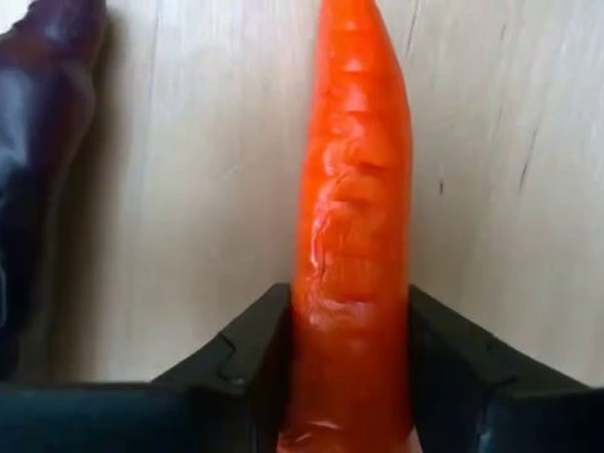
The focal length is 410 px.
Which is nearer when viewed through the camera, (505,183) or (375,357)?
(375,357)

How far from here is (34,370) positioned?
9.1cm

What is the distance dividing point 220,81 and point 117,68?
2.5 centimetres

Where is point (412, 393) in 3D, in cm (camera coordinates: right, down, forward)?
(2.4, 3.6, 8.7)

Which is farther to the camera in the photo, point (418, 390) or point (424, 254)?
point (424, 254)

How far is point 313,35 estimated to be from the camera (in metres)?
0.10

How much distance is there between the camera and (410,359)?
88mm

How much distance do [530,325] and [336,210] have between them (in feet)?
0.26

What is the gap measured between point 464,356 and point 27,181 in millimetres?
90

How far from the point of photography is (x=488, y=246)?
0.12 metres

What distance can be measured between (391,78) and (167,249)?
7.1 centimetres

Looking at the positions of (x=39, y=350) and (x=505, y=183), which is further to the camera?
(x=505, y=183)

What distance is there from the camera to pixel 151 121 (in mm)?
104

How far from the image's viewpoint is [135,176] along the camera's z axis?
0.348ft

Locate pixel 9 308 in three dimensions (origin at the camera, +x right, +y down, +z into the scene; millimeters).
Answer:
(-59, 17, 83)

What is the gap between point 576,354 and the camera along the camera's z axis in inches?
4.86

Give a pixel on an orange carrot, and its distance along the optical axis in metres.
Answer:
(350, 189), 0.086 metres

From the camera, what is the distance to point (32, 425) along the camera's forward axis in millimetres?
36
